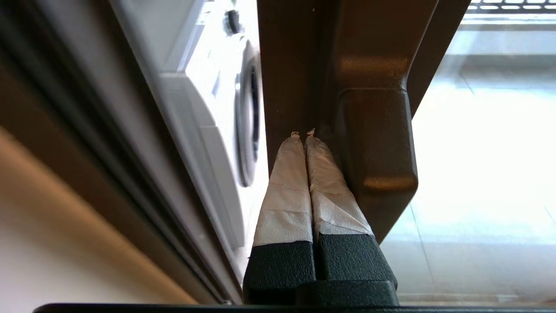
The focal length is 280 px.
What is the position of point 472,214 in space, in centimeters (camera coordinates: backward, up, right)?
(-127.0, -24.2, 87.2)

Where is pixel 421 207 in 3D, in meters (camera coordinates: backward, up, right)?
(-1.293, -0.215, 0.650)

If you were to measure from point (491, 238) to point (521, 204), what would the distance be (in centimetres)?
27.3

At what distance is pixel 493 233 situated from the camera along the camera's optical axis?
3.973 feet

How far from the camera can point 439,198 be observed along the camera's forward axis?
4.336ft

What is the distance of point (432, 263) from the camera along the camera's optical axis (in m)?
1.136

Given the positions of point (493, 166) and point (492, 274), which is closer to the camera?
point (492, 274)

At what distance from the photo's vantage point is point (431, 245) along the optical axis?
3.879ft

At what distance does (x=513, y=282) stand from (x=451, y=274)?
0.230m

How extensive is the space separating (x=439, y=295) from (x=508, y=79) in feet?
5.080

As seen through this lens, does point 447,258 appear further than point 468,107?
No

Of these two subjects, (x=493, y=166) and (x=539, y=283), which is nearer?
(x=539, y=283)

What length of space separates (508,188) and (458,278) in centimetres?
57.6

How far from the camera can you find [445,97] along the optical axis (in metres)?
1.755

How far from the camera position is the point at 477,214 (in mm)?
1269

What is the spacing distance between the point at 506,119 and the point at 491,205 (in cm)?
66.9

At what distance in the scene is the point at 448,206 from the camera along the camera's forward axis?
1292 millimetres

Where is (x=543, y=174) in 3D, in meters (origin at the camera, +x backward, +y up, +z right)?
(-1.401, -0.070, 1.319)

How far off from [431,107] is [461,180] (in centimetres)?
52.4

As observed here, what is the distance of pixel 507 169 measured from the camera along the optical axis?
142.3 centimetres

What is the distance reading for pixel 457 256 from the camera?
1151 mm
